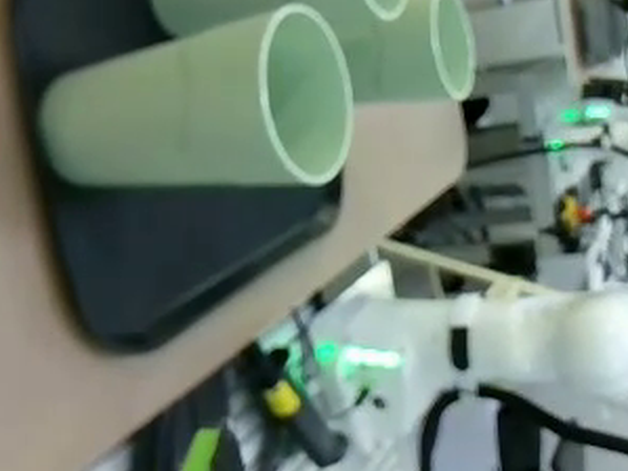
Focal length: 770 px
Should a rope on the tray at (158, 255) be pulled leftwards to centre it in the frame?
no
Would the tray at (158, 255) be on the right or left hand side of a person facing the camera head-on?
right
